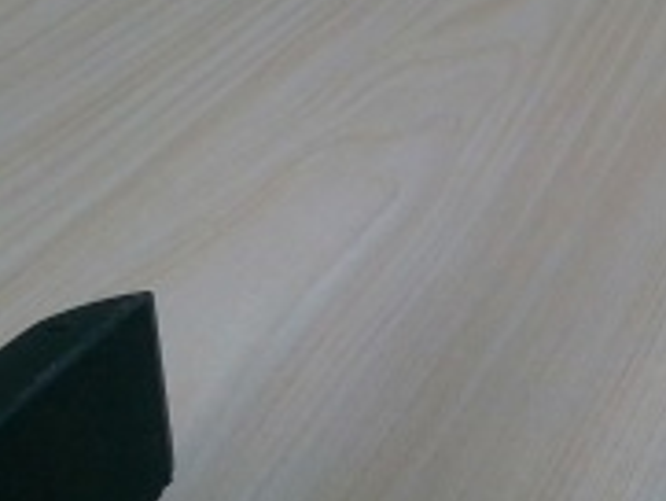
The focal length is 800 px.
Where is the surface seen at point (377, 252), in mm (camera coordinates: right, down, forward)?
(11, 1, 195)

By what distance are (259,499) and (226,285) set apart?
5.3 cm

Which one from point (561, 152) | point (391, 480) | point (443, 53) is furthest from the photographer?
point (443, 53)

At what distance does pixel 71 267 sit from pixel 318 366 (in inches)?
2.54

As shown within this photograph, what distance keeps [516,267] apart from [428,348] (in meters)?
0.032

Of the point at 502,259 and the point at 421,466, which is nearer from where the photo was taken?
the point at 421,466

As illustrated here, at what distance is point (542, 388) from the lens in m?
0.169

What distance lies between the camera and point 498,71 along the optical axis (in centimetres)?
23.5

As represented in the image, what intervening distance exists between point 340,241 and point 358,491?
0.210ft

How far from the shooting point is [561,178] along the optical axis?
0.206 m

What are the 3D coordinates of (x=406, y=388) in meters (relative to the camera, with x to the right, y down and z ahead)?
(0.016, 0.030, 0.172)

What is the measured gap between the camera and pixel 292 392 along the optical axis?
0.174 m

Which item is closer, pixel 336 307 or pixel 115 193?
pixel 336 307

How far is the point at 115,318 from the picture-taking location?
0.083 m

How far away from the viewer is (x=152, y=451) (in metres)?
0.088

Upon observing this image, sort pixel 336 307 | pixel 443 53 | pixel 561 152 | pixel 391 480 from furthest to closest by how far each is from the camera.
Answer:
1. pixel 443 53
2. pixel 561 152
3. pixel 336 307
4. pixel 391 480

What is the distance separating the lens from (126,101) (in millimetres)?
235

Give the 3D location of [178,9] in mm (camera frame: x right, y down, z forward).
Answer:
(-46, -74, 261)

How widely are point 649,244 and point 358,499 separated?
0.313ft

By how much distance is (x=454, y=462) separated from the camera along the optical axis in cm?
16.0

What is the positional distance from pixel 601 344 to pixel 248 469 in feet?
0.265

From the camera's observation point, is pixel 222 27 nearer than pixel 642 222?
No

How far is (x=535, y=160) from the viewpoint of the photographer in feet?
0.694
